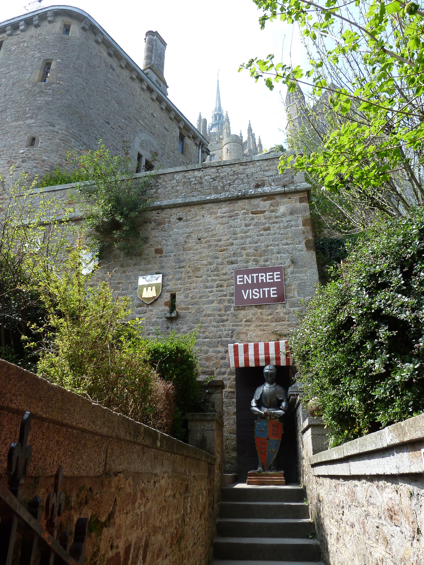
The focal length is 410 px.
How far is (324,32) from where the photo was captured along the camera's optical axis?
4566mm

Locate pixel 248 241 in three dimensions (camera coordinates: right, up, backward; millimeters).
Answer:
(777, 879, -8656)

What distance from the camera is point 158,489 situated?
264 centimetres

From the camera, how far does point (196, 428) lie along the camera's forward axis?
200 inches

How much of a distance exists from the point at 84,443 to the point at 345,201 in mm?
10307

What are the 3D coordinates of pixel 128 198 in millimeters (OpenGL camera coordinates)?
(-1929, 1939, -9359)

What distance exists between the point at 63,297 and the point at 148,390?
1330 mm

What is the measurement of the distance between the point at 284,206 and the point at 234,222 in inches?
44.1

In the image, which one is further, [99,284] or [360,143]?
[99,284]

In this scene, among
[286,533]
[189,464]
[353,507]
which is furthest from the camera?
[286,533]

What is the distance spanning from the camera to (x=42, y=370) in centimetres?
369

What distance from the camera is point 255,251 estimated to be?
8523mm

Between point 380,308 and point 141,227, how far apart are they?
7091 mm

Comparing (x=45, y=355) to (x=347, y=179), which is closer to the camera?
(x=45, y=355)

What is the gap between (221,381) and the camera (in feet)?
19.7

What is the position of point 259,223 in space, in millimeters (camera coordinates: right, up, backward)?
(1028, 1267, -8719)

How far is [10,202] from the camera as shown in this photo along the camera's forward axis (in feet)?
32.9

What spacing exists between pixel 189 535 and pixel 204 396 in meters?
2.52

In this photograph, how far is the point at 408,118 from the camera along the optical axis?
5.30 metres

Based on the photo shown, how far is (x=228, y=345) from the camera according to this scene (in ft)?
25.8

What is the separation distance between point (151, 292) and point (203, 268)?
3.99ft

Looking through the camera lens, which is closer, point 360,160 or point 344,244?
point 360,160

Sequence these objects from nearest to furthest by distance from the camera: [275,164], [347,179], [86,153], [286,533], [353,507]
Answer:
[353,507] < [286,533] < [347,179] < [275,164] < [86,153]
